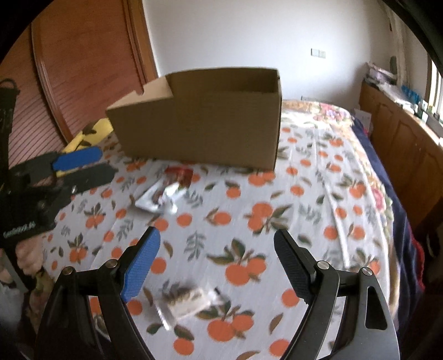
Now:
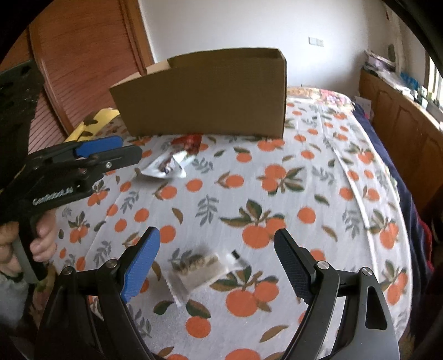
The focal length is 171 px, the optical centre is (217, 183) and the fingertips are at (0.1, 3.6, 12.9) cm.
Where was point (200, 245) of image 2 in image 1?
[187, 279]
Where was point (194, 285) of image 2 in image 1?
[180, 314]
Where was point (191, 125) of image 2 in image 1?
[185, 153]
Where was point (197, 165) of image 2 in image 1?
[188, 198]
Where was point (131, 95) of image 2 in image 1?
[126, 119]
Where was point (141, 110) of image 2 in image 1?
[136, 134]
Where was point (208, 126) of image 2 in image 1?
[202, 154]
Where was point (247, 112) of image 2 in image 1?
[239, 146]
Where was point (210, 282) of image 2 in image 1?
[194, 312]
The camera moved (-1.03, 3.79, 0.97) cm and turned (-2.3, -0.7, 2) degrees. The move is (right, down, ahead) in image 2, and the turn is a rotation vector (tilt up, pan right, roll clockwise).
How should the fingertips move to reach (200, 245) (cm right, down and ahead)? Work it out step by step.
In image 1: (187, 279)
Lens distortion: too large to triangulate
Depth ≈ 15.5 cm
Right of the camera ≈ -1.6 cm
Down from the camera ≈ 5.9 cm
Offset = (right, down, depth) - fingertips = (-1.6, 5.9, 15.5) - (0.1, 3.6, 12.9) = (-1.7, 2.3, 2.6) cm
Would the fingertips close on that exact spot? no
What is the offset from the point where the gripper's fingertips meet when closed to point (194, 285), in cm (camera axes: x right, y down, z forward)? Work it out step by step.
In image 1: (180, 314)
Lens distortion: too large to triangulate
Depth ≈ 11.9 cm
Right of the camera ≈ -1.8 cm
Down from the camera ≈ 8.2 cm
Offset = (right, down, depth) - fingertips = (-1.8, 8.2, 11.9) - (0.1, 3.6, 12.9) = (-1.9, 4.6, -1.0) cm
Would the fingertips close on that exact spot? no
